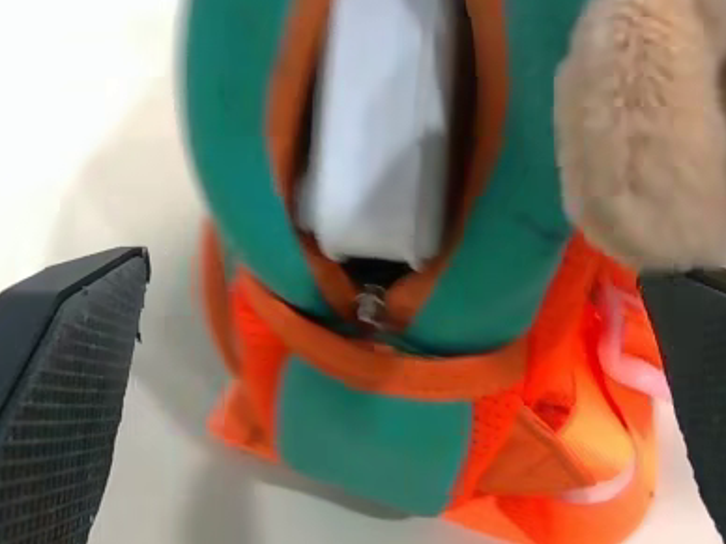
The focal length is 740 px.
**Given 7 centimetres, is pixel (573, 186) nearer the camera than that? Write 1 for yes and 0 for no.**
0

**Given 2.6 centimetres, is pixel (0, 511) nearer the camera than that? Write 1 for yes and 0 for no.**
0

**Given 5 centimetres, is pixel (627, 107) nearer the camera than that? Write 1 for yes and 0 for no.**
0

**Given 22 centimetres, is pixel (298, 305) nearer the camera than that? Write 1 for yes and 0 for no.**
1

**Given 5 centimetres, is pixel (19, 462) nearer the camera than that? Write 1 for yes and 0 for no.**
0

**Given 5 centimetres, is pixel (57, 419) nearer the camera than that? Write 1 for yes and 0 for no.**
0

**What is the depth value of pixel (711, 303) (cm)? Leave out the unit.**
8.4

